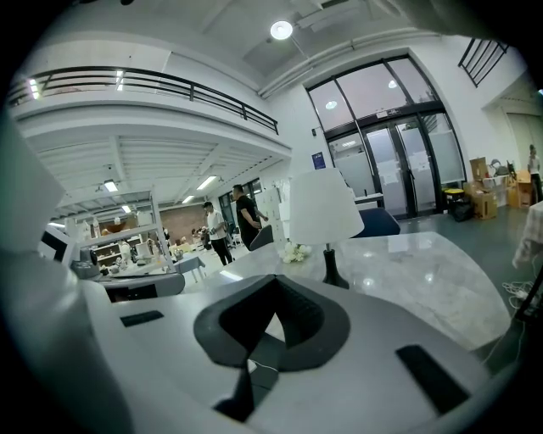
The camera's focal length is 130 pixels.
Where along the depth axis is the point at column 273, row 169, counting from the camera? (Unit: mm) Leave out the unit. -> 3985
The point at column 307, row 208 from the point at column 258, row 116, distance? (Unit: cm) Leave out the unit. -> 373.1
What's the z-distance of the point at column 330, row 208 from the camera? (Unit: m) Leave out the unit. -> 0.286
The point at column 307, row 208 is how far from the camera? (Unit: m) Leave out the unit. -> 0.317
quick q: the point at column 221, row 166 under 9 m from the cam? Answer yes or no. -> Yes
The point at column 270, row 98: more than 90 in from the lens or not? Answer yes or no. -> Yes
